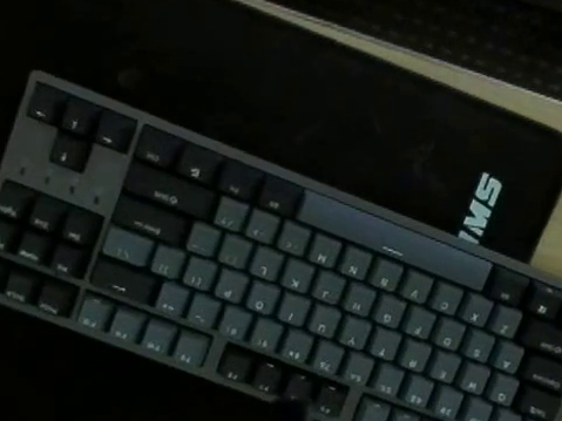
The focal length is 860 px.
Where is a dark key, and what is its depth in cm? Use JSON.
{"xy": [144, 217], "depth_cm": 48.8}
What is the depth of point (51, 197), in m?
0.487
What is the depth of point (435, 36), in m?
1.239
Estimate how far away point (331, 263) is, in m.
0.494
